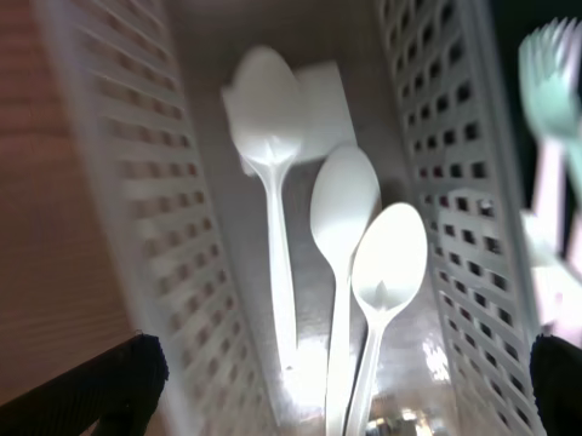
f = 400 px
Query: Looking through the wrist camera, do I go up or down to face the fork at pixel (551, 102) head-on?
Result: up
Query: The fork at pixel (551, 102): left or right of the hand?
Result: right
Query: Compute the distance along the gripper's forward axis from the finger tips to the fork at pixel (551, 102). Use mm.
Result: 136 millimeters
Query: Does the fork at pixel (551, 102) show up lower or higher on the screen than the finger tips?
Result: higher
